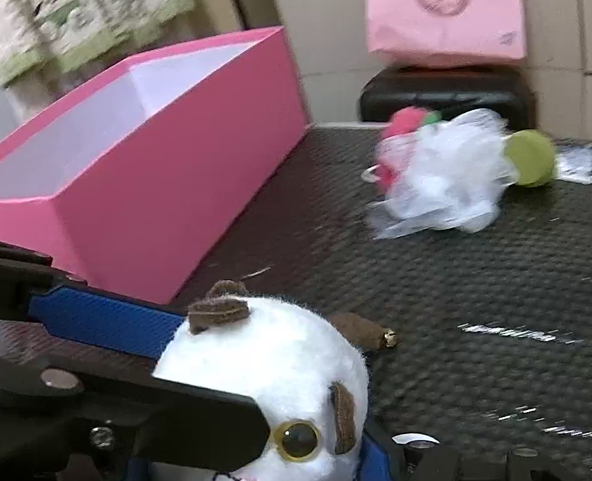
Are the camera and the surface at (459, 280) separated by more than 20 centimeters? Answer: yep
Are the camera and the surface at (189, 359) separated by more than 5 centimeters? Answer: yep
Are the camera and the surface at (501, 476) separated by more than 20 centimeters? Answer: nope
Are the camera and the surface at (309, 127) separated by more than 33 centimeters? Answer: yep
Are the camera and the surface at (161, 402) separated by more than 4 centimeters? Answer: yep
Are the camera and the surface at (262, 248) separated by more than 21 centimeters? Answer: yep
